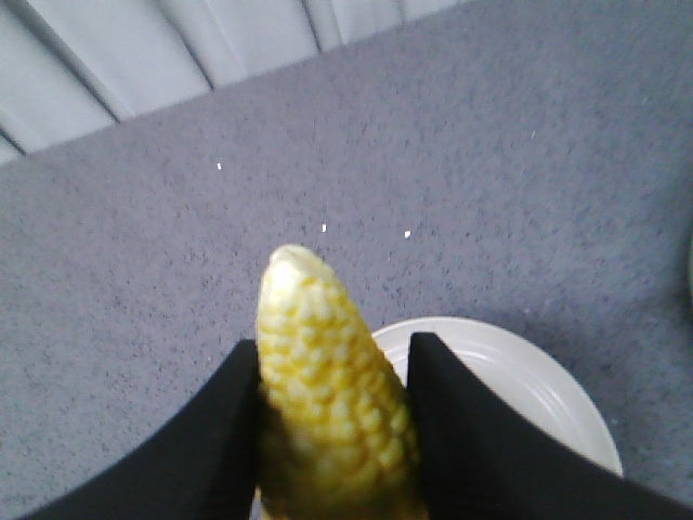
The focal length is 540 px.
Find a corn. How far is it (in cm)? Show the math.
Pixel: (338, 436)
Endpoints: (261, 383), (399, 381)
Span in the image = √((399 − 261)² + (383 − 381)²) = 138 px
Physical span ≈ 2.8 cm
Distance = focal length × physical span / span in the image = 540 × 2.8 / 138 = 11.0 cm
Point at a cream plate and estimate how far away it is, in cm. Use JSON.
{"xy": [527, 379], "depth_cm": 35.0}
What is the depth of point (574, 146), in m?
0.446
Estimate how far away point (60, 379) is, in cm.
47.5
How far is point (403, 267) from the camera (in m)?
0.432
